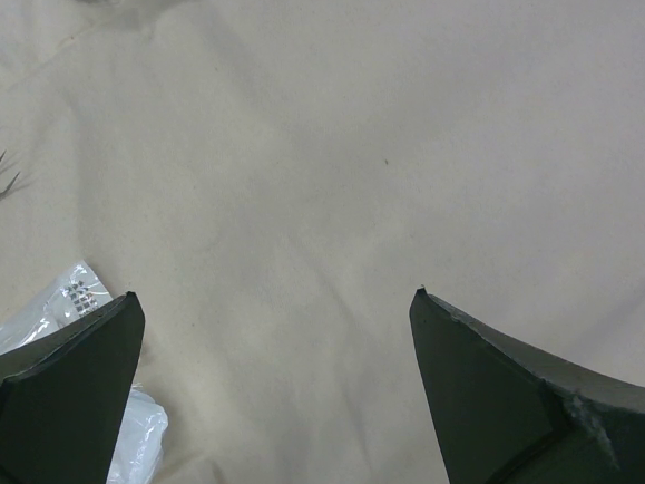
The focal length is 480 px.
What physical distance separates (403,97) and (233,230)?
0.122 meters

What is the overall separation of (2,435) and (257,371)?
0.579ft

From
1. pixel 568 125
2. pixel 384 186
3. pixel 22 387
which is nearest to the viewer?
pixel 22 387

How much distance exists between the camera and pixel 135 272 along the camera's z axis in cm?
24.1

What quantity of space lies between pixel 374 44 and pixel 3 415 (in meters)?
0.265

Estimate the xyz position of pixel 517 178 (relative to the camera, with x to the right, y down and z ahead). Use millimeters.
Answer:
(108, -35, 280)

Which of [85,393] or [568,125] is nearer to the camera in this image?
[85,393]

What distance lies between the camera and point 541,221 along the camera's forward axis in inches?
10.94

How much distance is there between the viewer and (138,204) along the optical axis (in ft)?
0.809

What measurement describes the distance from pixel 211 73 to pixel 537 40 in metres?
0.192

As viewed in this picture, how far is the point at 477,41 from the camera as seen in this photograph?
0.290m

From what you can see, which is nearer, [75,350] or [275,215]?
[75,350]

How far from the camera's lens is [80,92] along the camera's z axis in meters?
0.252

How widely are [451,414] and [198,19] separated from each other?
24.6 centimetres

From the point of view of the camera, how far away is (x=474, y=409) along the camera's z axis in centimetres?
10.6

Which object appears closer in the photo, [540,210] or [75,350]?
[75,350]

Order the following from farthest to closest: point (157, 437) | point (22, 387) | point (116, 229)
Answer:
point (116, 229), point (157, 437), point (22, 387)

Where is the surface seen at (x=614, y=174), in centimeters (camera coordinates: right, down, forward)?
(16.5, -3.8, 28.9)

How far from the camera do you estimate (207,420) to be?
23.5 centimetres

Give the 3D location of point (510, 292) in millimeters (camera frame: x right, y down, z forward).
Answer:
(101, 27, 269)

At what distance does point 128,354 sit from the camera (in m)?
0.130

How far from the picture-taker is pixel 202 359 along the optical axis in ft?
0.784
